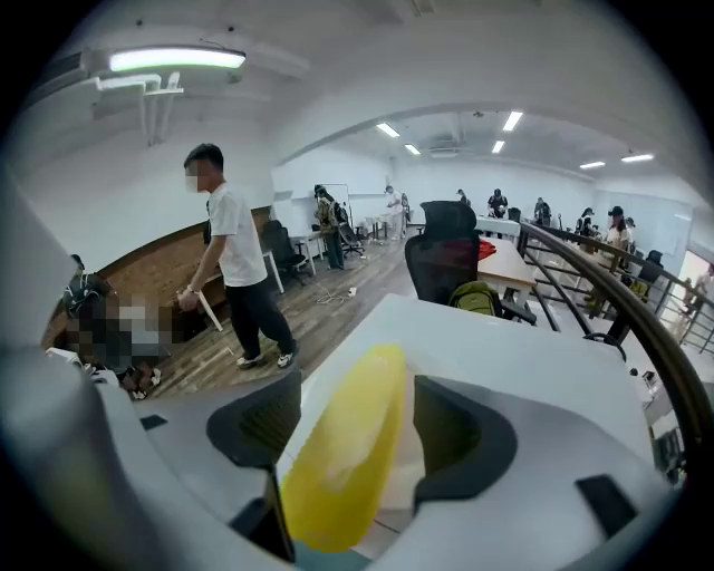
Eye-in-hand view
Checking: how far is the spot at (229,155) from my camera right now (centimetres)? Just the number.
179
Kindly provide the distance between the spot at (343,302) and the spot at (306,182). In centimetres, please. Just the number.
267
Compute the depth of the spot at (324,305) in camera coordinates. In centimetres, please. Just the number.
218
